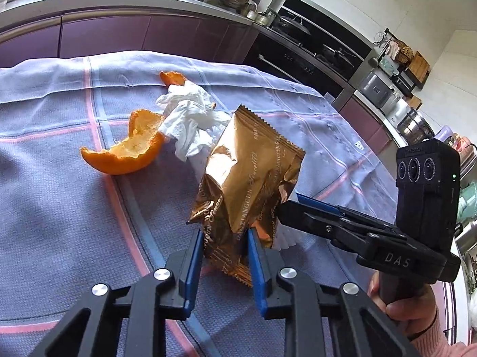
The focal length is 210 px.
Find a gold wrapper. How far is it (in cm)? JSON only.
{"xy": [249, 178], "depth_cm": 12.2}
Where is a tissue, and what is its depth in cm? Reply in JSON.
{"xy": [187, 120], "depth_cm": 15.8}
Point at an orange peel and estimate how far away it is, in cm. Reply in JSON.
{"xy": [127, 151], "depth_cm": 13.6}
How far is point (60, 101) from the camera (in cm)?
14.9
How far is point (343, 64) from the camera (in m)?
1.216
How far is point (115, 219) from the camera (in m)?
0.120
